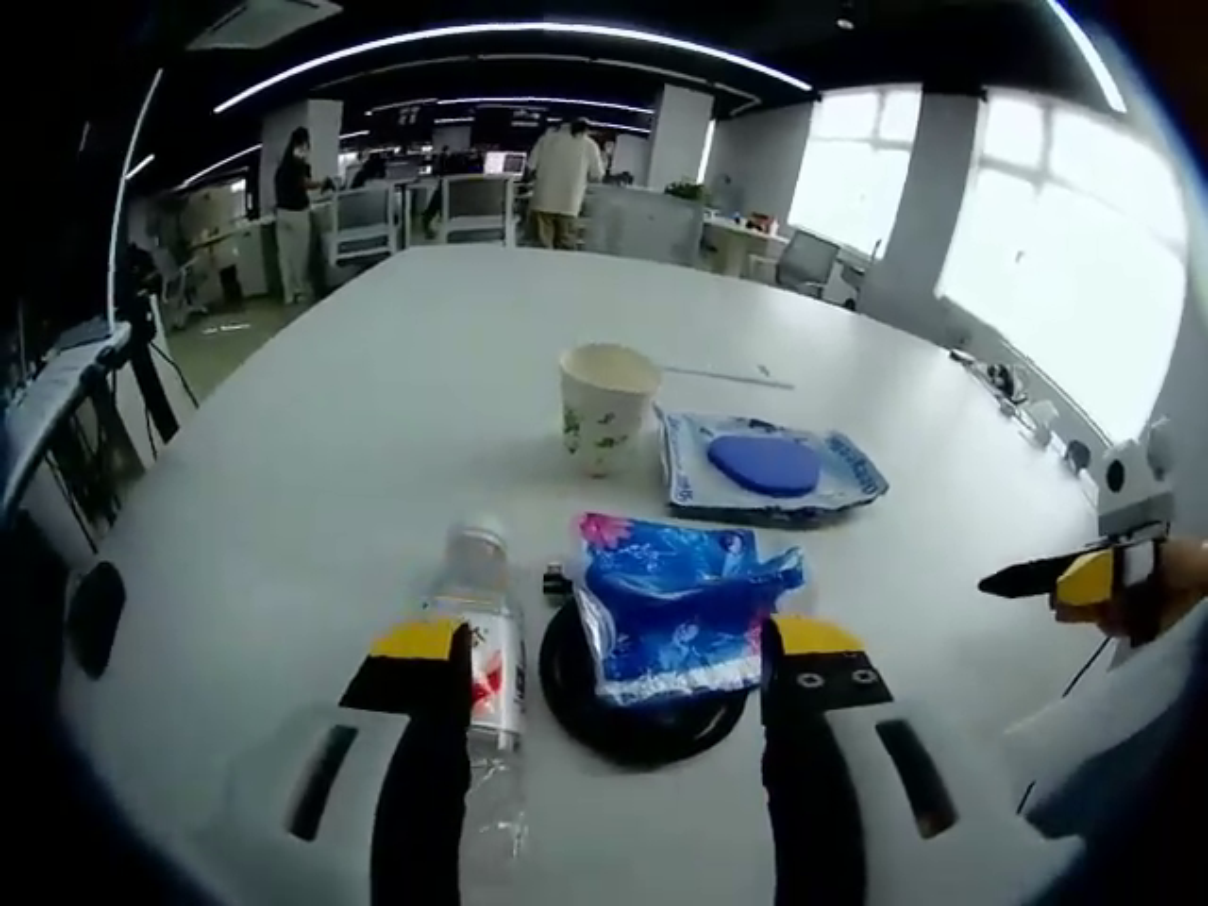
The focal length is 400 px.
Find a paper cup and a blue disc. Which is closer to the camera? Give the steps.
Paper cup: at (593, 429), depth ~ 26.8 cm
Blue disc: at (774, 467), depth ~ 31.9 cm
Compare the depths: 26.8 < 31.9
Answer: paper cup
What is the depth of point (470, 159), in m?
2.406
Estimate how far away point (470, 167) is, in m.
2.443
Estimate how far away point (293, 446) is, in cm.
26.1
